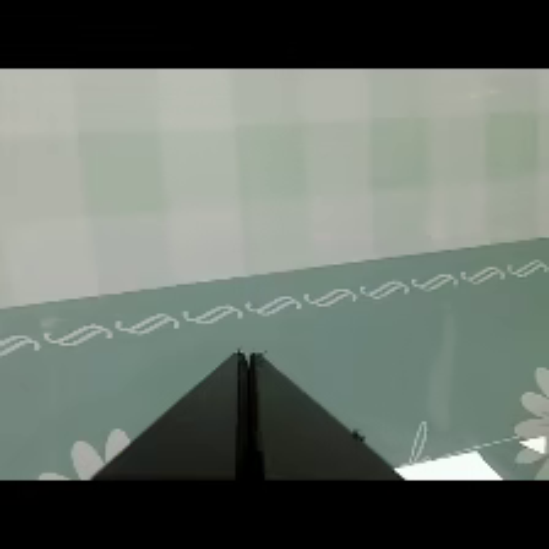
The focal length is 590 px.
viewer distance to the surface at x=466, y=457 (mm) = 387
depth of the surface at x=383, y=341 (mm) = 354
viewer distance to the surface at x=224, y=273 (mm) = 316
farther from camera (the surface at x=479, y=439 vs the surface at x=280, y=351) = surface at x=479, y=439
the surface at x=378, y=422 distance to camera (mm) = 361
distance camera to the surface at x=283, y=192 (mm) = 319
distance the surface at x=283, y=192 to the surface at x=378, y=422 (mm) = 154
